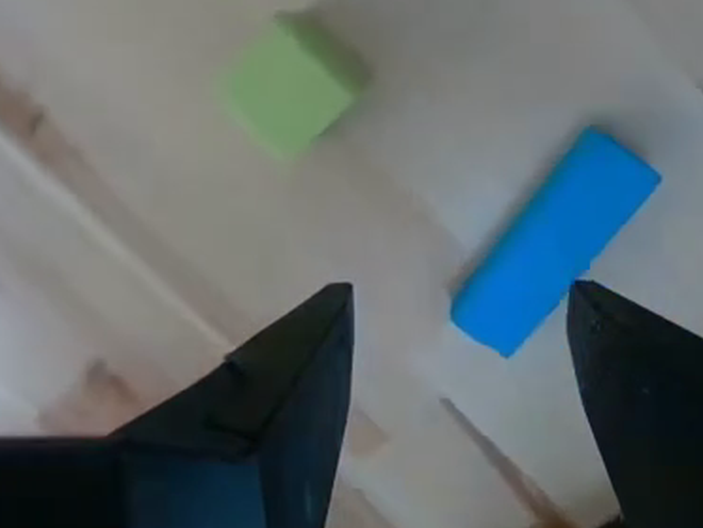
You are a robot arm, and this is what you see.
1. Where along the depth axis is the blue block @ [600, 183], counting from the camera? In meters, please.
Around 0.185m.
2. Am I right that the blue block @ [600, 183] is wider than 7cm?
no
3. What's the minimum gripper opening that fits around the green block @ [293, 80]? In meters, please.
Roughly 0.029m.
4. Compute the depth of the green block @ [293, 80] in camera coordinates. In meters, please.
0.163m from the camera.
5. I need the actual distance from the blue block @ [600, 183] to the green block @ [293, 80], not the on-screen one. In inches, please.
I'd say 3.7in.
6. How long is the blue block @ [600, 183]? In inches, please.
Maybe 3.0in.
